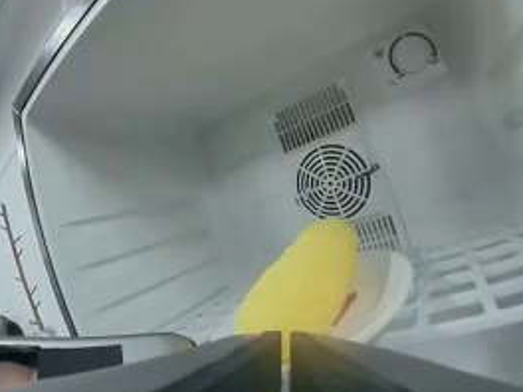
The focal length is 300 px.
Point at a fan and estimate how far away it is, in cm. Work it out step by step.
Location: (333, 177)
Opposite edges: (298, 181), (371, 181)
Apparent span = 371 - 298 = 73 px
True span ≈ 7.9 cm
Depth = focal length * true span / apparent span = 300 * 7.9 / 73 = 32.5 cm
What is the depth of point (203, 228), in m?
0.37
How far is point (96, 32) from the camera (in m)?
0.17
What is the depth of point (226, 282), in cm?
37.0
